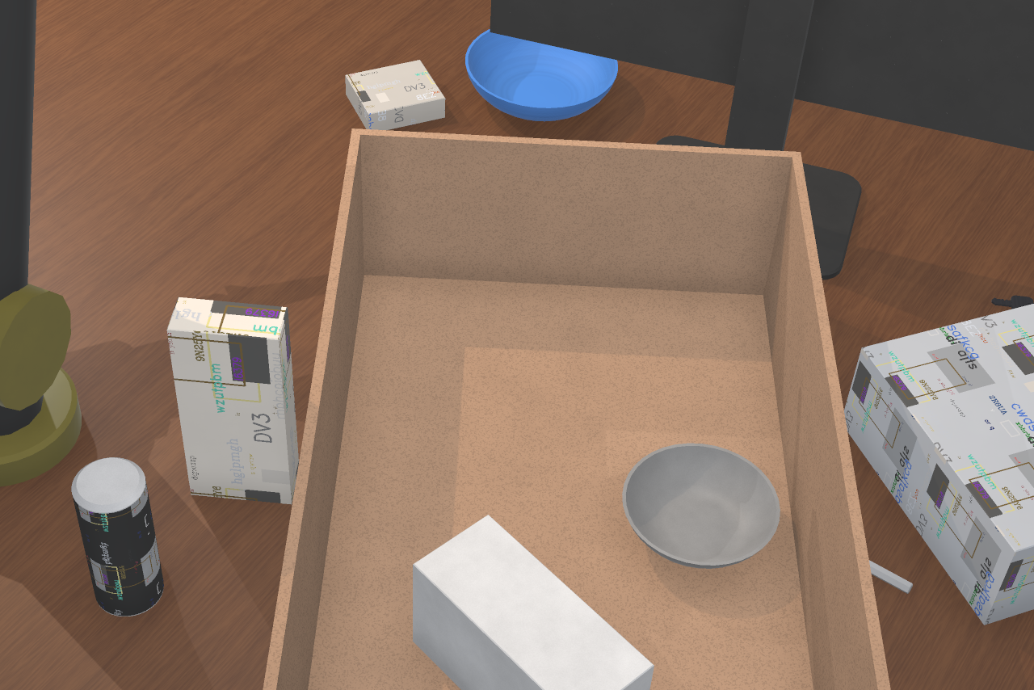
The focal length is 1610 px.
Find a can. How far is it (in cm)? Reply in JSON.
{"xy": [118, 536], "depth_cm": 117.6}
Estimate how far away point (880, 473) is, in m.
1.39
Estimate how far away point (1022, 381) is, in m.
1.34
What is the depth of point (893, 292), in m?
1.56
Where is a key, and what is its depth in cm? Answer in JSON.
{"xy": [1013, 301], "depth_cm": 155.4}
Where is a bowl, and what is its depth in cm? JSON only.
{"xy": [700, 505], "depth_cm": 134.7}
